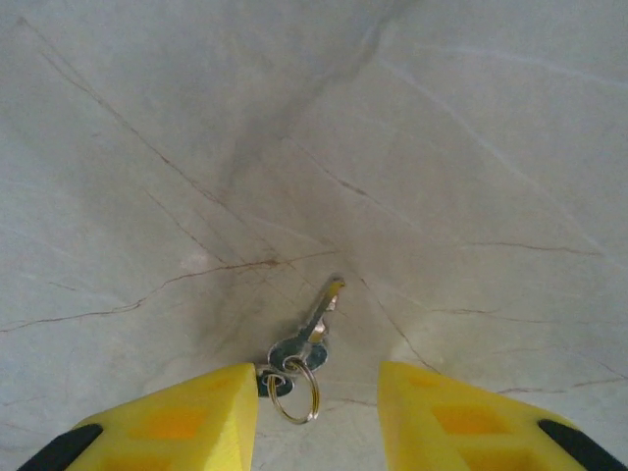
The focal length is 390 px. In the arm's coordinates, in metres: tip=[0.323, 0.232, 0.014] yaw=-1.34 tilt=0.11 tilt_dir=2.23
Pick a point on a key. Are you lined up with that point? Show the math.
Key: at (321, 319)
Spot straight below the gripper: (316, 376)
Gap right in the picture ≈ 0.001 m
Gap up in the picture ≈ 0.017 m
Picture right, in the arm's axes = (cos(yaw), sin(yaw)) = (cos(-1.34), sin(-1.34)) = (0.229, -0.973)
Picture up, in the arm's axes = (-sin(yaw), cos(yaw)) = (0.973, 0.229)
Move = gap right × picture right + gap up × picture up = 0.001 × (0.229, -0.973) + 0.017 × (0.973, 0.229) = (0.017, 0.003) m
Goal = tip + move = (0.323, 0.232) + (0.017, 0.003) = (0.340, 0.235) m
Distance to move = √(0.017² + 0.003²) = 0.017 m
Lined up (within 0.02 m)? 0.017 < 0.02, so yes
